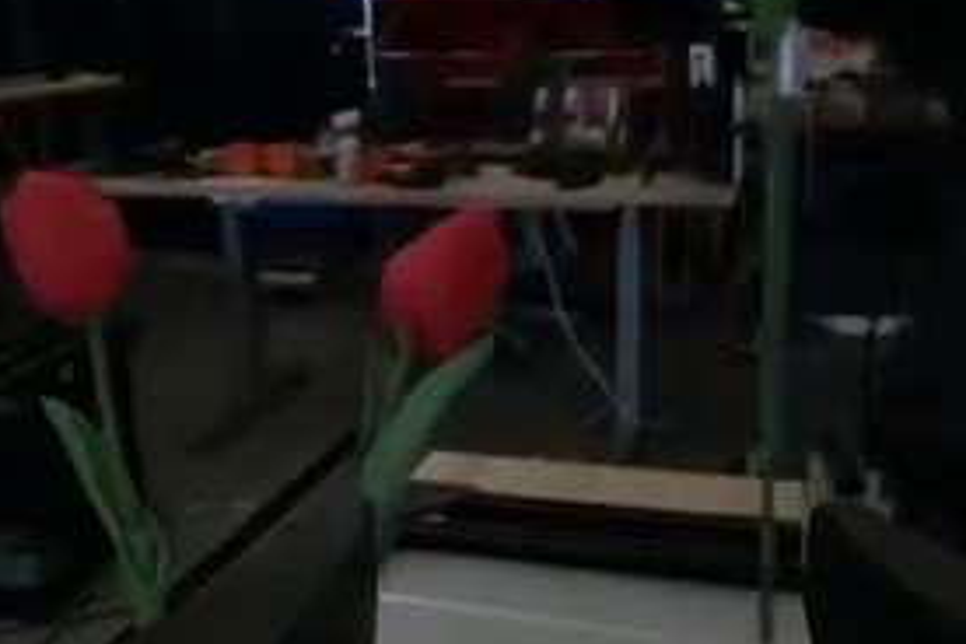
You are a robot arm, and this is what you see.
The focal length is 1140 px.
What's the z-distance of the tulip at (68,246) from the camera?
35.1cm
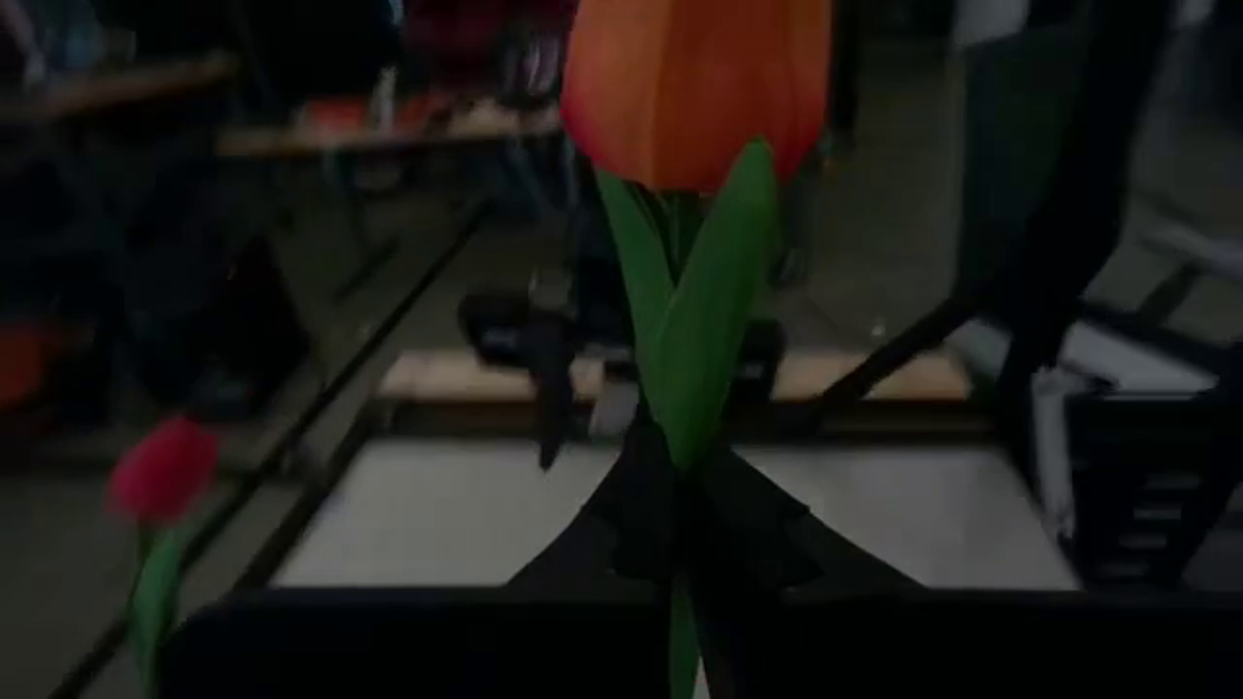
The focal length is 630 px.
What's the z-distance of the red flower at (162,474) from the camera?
24.7cm
